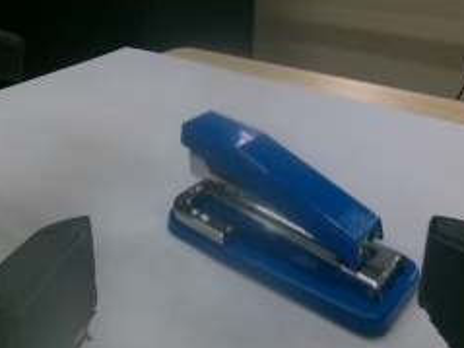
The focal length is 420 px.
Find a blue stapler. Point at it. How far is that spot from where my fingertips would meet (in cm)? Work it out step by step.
Where the fingertips would meet: at (252, 235), depth ≈ 11.2 cm
Blue stapler: at (266, 216), depth ≈ 21.0 cm
Ahead = object depth − fingertip depth = 21.0 − 11.2 = 9.8 cm
Right of the fingertips ≈ 1.5 cm
Down from the fingertips ≈ -0.4 cm
Total distance = √(ahead² + right² + down²) = √(9.8² + 1.5² + (-0.4)²) = 9.9 cm
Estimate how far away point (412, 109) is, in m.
0.405
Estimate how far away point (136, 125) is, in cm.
36.8
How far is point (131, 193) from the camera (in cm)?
28.1
